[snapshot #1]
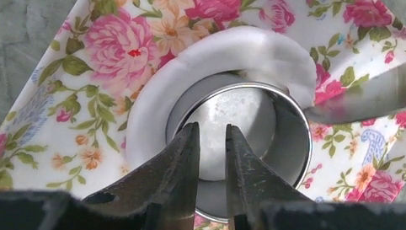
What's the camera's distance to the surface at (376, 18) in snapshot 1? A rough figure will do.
Roughly 18 cm

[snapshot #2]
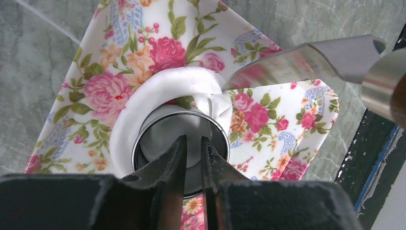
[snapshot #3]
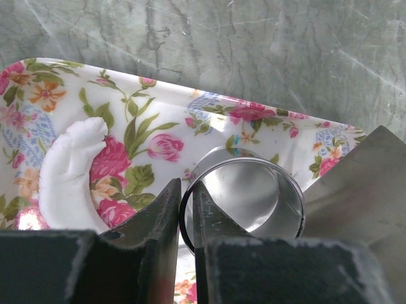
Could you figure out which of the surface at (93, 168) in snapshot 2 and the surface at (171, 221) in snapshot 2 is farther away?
The surface at (93, 168) in snapshot 2

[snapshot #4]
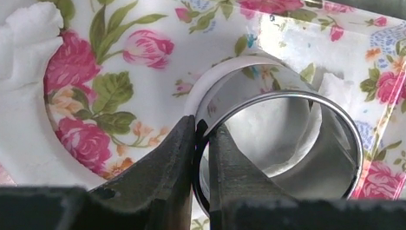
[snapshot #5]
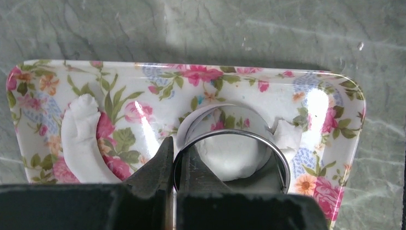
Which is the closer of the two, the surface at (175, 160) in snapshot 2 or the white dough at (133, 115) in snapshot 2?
The surface at (175, 160) in snapshot 2

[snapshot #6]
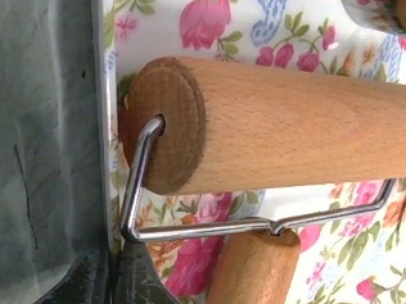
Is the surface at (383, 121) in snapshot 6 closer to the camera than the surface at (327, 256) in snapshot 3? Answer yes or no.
No

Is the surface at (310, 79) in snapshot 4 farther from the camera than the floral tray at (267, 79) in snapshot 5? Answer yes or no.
Yes

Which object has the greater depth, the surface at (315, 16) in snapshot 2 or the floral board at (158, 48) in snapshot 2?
The surface at (315, 16) in snapshot 2

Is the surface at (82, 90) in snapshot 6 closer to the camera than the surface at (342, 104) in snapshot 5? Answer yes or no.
Yes

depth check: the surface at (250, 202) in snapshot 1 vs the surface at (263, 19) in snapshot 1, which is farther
The surface at (263, 19) in snapshot 1

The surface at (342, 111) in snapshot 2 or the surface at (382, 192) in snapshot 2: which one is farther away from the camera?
The surface at (382, 192) in snapshot 2

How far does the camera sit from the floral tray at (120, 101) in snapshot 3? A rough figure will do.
Roughly 14 cm

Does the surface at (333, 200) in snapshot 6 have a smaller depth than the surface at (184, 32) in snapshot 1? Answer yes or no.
No

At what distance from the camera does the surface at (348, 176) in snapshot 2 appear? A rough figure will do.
Roughly 26 cm

